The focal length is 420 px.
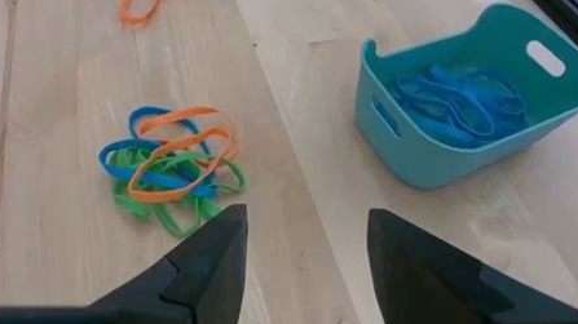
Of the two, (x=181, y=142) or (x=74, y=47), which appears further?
(x=74, y=47)

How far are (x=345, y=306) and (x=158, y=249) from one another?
0.367 ft

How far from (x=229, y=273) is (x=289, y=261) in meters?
0.17

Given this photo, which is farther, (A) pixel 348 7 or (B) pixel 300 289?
(A) pixel 348 7

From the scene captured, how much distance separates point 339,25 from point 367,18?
0.03 meters

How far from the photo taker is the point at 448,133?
11.72 inches

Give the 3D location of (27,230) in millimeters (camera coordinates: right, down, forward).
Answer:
(-153, 40, 239)

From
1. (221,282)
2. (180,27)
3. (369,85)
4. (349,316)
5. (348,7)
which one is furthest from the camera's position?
(348,7)

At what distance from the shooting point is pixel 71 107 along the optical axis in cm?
29.1

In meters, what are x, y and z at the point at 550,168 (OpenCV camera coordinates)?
(0.190, 0.005, 0.312)

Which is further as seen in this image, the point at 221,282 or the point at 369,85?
the point at 369,85

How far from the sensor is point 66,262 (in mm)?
231

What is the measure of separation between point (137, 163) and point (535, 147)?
0.944ft

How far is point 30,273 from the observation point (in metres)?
0.23

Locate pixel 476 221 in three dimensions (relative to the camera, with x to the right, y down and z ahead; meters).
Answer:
(0.122, 0.039, 0.279)

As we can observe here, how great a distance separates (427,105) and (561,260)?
0.13m

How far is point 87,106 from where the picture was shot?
0.960 feet

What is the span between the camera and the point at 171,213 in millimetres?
254

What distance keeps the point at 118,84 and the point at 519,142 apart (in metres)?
0.28

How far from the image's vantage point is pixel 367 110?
0.922 feet

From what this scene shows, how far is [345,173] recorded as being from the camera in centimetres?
28.7

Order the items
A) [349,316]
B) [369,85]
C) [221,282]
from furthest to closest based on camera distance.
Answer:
1. [369,85]
2. [349,316]
3. [221,282]

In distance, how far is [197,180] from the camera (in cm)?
24.9
